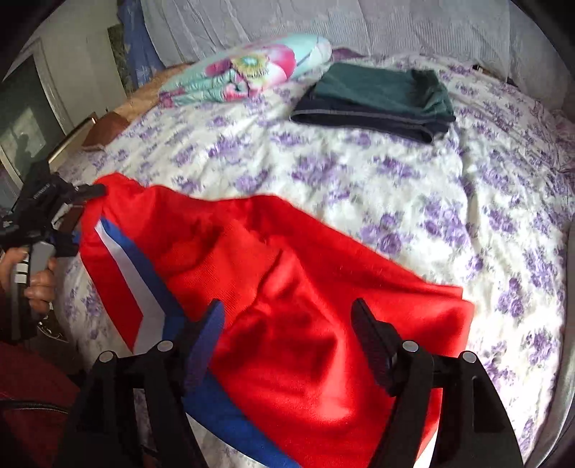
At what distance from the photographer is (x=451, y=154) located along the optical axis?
0.784 ft

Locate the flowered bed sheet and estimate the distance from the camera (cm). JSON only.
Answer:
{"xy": [395, 187], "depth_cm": 21.0}

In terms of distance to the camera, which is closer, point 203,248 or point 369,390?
point 369,390

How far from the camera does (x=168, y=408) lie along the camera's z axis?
0.043m

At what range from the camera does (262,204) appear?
0.207 meters

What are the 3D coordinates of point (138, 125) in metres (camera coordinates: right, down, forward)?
(-0.436, -0.348, 0.459)

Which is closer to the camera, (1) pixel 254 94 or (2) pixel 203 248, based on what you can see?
(2) pixel 203 248

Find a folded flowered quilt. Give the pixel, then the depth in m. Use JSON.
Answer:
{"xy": [244, 68], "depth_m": 0.348}

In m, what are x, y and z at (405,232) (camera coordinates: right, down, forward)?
(0.104, -0.012, 0.178)

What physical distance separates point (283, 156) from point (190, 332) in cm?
24.5

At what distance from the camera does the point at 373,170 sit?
0.230 metres

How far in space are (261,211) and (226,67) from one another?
1.354 feet

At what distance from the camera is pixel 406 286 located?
0.138 m

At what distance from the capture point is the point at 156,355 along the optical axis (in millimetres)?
65

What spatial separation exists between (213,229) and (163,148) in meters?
0.293

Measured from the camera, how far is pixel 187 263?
0.571 feet

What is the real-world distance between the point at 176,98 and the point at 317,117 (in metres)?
0.485

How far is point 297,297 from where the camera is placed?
15.3 cm

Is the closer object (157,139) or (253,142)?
(253,142)
